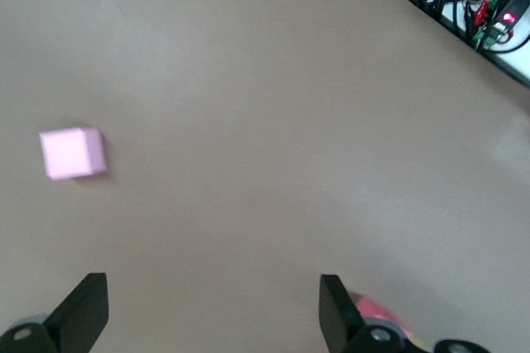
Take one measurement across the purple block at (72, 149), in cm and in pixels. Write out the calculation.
Real size ≈ 6.8 cm
Edges: (69, 129), (76, 177)
Size in pixels = sqrt((76 - 69)^2 + (177 - 129)^2) = 49 px
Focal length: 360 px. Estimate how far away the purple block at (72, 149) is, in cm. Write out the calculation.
Depth = focal length * real size / size in pixels = 360 * 6.8 / 49 = 50.0 cm
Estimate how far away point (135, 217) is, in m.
0.567
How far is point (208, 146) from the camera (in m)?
0.556
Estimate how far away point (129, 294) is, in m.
0.578
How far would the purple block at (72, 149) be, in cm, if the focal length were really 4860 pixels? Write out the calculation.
Depth = focal length * real size / size in pixels = 4860 * 6.8 / 49 = 674.4 cm
